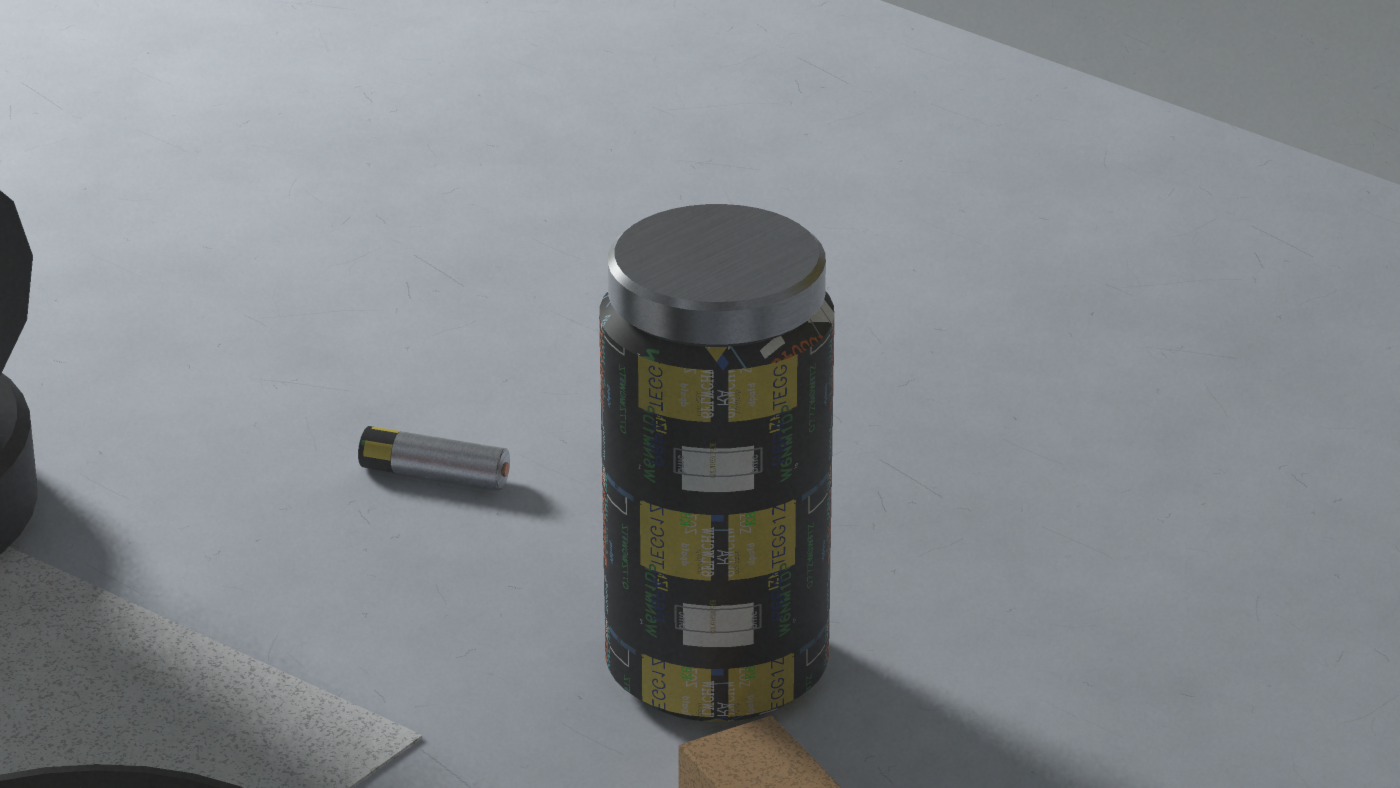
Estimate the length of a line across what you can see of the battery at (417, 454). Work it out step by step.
Physical size ≈ 5.2 cm
Opposite edges: (359, 445), (508, 470)
Apparent size = sqrt((508 - 359)^2 + (470 - 445)^2) = 151 px
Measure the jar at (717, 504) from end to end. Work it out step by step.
Physical size ≈ 15.8 cm
Opposite edges: (717, 204), (717, 721)
Apparent size = 721 - 204 = 517 px
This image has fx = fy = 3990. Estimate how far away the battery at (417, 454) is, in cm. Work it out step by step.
Depth = focal length * physical size / apparent size = 3990 * 5.2 / 151 = 137.4 cm
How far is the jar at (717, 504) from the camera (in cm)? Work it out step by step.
Depth = focal length * physical size / apparent size = 3990 * 15.8 / 517 = 121.9 cm
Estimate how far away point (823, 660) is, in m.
1.24
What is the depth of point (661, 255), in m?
1.17
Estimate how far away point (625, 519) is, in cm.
119.8
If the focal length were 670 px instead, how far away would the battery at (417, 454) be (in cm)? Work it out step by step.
Depth = focal length * physical size / apparent size = 670 * 5.2 / 151 = 23.1 cm
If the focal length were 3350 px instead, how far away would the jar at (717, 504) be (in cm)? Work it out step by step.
Depth = focal length * physical size / apparent size = 3350 * 15.8 / 517 = 102.4 cm
